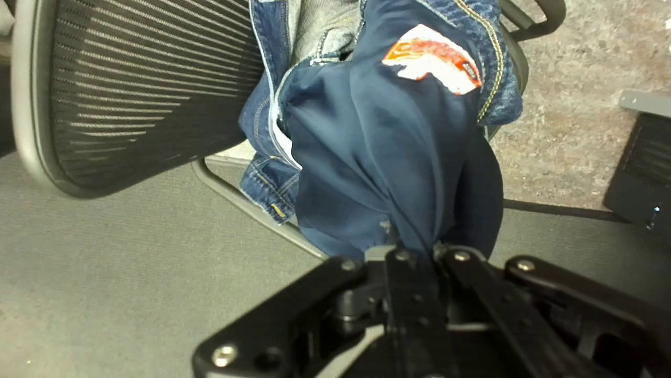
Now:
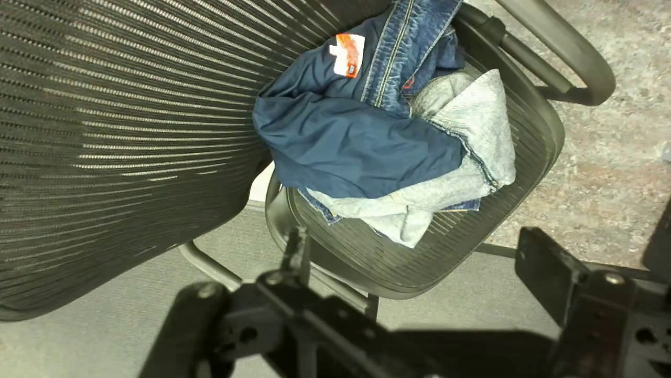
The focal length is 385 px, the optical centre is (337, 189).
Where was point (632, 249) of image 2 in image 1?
[594, 192]
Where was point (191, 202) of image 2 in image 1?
[208, 118]
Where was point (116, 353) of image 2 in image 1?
[118, 315]
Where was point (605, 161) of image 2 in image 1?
[569, 110]
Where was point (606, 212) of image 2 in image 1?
[571, 158]
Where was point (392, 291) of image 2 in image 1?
hidden
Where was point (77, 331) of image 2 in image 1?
[78, 296]
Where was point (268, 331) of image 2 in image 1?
on the gripper
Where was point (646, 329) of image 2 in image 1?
on the gripper
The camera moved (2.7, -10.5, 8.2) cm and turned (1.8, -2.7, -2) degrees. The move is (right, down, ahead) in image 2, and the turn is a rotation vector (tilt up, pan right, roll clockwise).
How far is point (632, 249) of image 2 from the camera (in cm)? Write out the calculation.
In image 1: (594, 192)
Lens distortion: small
With the camera's turn undone = (594, 192) rotated by (-1.8, 2.7, 2) degrees = (621, 214)
Shift in y = 214 - 249 = -35 px
Pixels from centre = 214 - 189 = 25 px
Depth = (focal length × move down - pixels from centre × move ahead) / shift = (385 × (-10.5) - 25 × 8.2) / (-35) = (-4042.5 - 205) / (-35) = -4247.5 / (-35) = 121.4 cm
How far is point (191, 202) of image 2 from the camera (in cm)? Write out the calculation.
In image 1: (208, 118)
Lens distortion: small
With the camera's turn undone = (208, 118) rotated by (-1.8, 2.7, 2) degrees = (231, 127)
Shift in y = 127 - 202 = -75 px
Pixels from centre = 127 - 189 = -62 px
Depth = (focal length × move down - pixels from centre × move ahead) / shift = (385 × (-10.5) - (-62) × 8.2) / (-75) = (-4042.5 - (-508.4)) / (-75) = -3534.1 / (-75) = 47.1 cm
